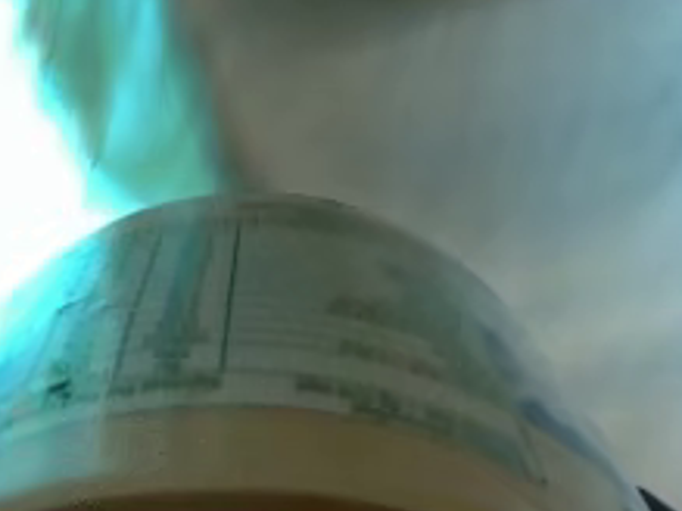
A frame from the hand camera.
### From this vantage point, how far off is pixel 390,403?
7.3 centimetres.

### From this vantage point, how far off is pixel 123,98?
14.0 centimetres.

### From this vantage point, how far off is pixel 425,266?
9.9 centimetres.

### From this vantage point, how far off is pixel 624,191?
15.1 centimetres.

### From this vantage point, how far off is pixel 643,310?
16.9 centimetres.

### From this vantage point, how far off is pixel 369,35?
14.1 centimetres.

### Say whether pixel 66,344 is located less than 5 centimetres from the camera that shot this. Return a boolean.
False

